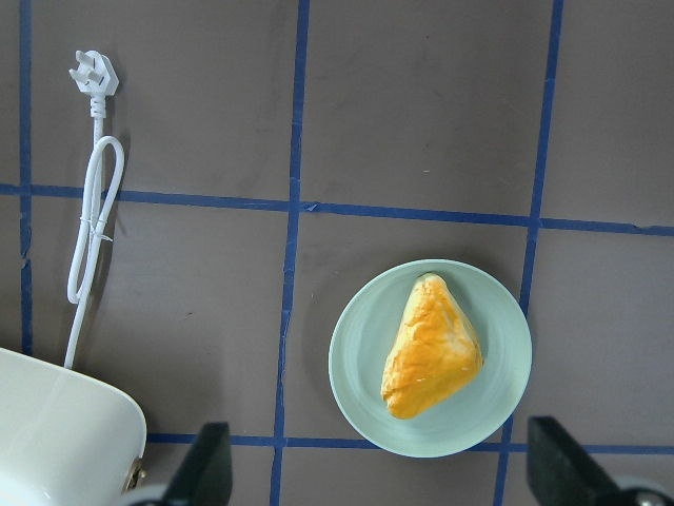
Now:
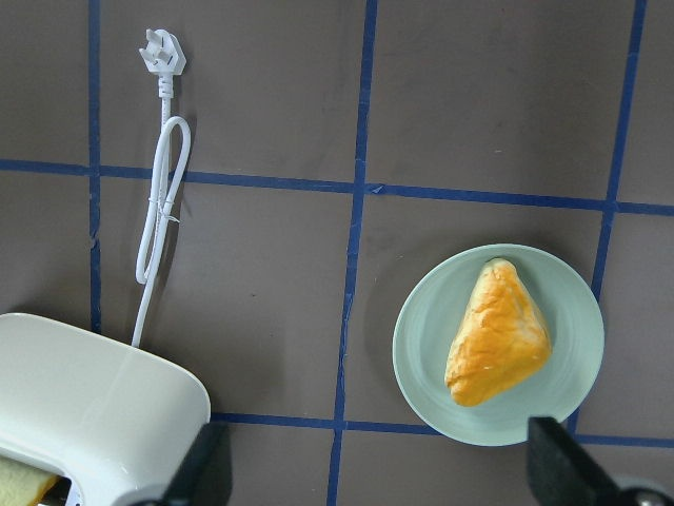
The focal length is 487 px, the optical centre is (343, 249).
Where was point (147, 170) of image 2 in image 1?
[79, 189]
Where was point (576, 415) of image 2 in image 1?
[510, 424]
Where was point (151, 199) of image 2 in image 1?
[82, 218]
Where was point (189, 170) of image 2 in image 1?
[122, 189]
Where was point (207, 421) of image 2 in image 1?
[143, 442]
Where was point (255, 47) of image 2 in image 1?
[188, 69]
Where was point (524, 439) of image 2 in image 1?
[460, 449]
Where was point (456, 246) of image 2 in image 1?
[389, 262]
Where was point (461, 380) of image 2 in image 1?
[396, 392]
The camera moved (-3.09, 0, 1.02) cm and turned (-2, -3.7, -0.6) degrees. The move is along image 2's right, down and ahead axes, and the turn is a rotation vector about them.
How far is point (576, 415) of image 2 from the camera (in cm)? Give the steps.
Match in image 1: (510, 424)
Lens distortion: small
With the camera's turn undone = (510, 424) rotated by (2, 3.7, 0.6) degrees = (542, 411)
Shift in x = 542 - 576 = -34 px
Pixels from centre = 542 - 343 = 199 px
Depth = (focal length * move right - pixels from centre * move ahead) / shift = (487 * (-3.09) - 199 * 1.02) / (-34) = (-1504.83 - 202.98) / (-34) = -1707.81 / (-34) = 50.2 cm
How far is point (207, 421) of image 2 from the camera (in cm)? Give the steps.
Match in image 1: (143, 442)
Lens distortion: small
With the camera's turn undone = (143, 442) rotated by (2, 3.7, 0.6) degrees = (179, 416)
Shift in x = 179 - 207 = -28 px
Pixels from centre = 179 - 343 = -164 px
Depth = (focal length * move right - pixels from centre * move ahead) / shift = (487 * (-3.09) - (-164) * 1.02) / (-28) = (-1504.83 - (-167.28)) / (-28) = -1337.55 / (-28) = 47.8 cm
